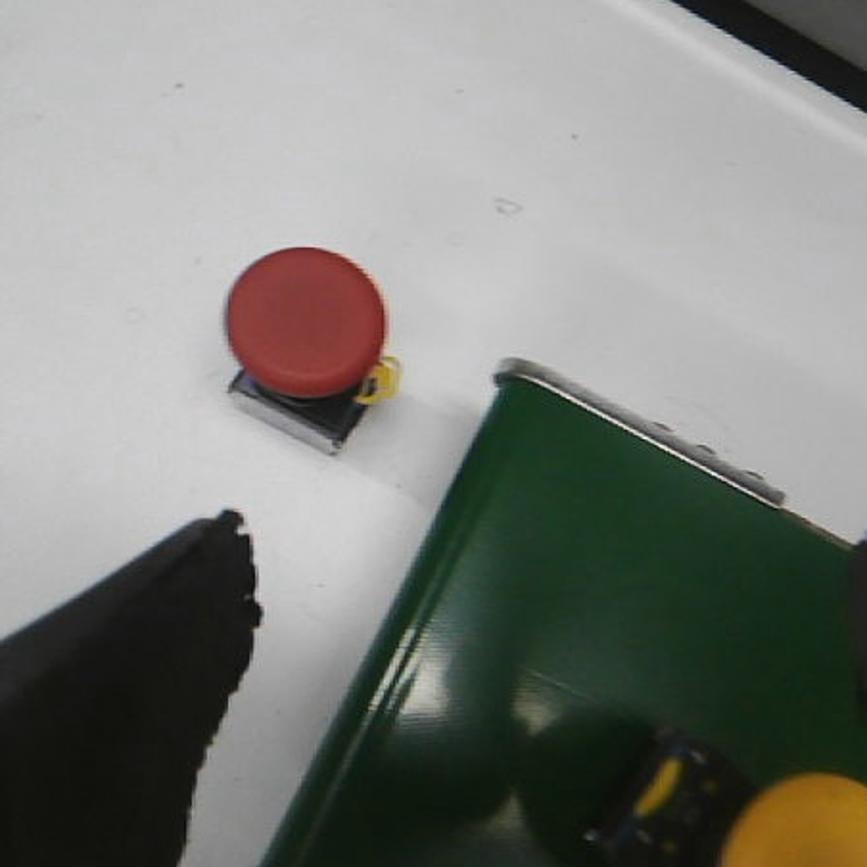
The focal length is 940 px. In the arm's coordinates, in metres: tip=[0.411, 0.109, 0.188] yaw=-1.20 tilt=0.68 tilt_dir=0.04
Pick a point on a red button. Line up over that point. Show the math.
Red button: at (307, 311)
Going straight down, the gripper lands at: (416, 637)
Error right in the image ≈ -0.032 m
Error up in the image ≈ 0.076 m
Image right, in the arm's axes = (cos(yaw), sin(yaw)) = (cos(-1.20), sin(-1.20)) = (0.362, -0.932)
Image up, in the arm's axes = (-sin(yaw), cos(yaw)) = (0.932, 0.362)
Move = error right · image right + error up · image up = -0.032 · (0.362, -0.932) + 0.076 · (0.932, 0.362) = (0.059, 0.057) m
Goal = tip + move = (0.411, 0.109) + (0.059, 0.057) = (0.470, 0.166) m
Length of the move = √(0.059² + 0.057²) = 0.082 m
Lined up already (within 0.02 m)? 0.082 ≥ 0.02, so no
